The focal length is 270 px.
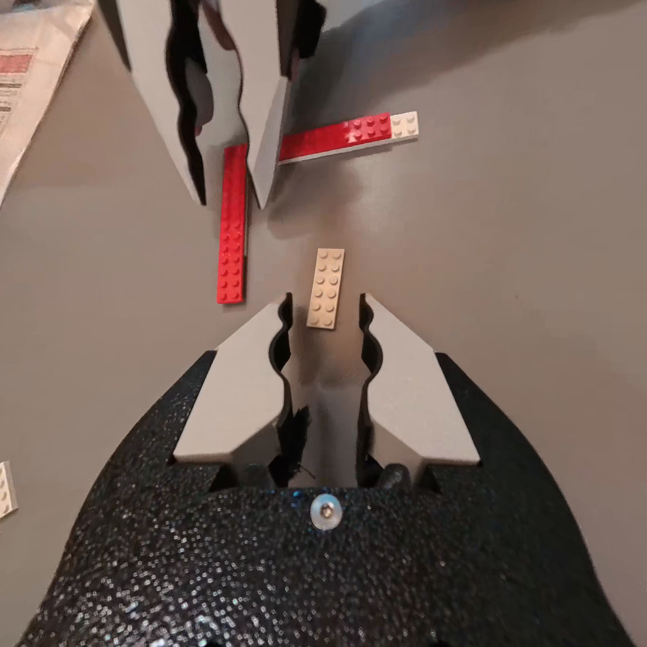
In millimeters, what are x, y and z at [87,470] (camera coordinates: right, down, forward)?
(-147, 91, 169)

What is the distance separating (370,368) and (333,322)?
0.173ft

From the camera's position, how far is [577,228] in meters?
0.140

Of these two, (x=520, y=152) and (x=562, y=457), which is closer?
(x=562, y=457)

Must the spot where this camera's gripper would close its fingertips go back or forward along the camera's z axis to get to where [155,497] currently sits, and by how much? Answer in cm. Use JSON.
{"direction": "back", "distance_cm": 9.7}

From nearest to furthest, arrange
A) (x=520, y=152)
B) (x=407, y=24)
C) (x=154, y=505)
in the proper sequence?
(x=154, y=505)
(x=520, y=152)
(x=407, y=24)

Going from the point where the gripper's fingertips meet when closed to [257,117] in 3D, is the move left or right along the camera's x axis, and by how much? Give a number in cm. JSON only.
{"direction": "left", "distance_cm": 3.4}

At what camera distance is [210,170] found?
0.199m

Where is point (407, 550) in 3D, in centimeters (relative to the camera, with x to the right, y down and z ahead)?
(1.4, 3.8, 4.5)

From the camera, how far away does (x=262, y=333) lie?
10.3 cm

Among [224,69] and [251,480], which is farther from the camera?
[224,69]

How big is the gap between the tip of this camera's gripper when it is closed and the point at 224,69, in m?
0.213

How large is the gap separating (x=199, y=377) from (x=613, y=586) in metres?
0.180

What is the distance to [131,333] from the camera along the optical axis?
0.184 meters

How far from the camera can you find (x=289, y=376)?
0.510 ft

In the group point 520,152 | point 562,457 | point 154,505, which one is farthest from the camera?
point 520,152

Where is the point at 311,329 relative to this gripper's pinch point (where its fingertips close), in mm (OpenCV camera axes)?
(-7, 19, 7)

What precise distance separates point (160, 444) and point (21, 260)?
27.0 cm

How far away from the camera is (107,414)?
0.175 metres

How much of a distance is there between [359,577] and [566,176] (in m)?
0.201

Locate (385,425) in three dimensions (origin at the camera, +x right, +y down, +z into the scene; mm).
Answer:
(16, 26, 69)

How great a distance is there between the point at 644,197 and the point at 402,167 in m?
0.121

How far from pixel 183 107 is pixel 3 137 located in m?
0.269

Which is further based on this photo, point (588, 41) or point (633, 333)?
point (588, 41)

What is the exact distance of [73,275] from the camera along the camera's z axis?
0.205m

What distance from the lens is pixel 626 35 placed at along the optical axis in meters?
0.154

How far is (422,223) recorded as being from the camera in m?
0.157
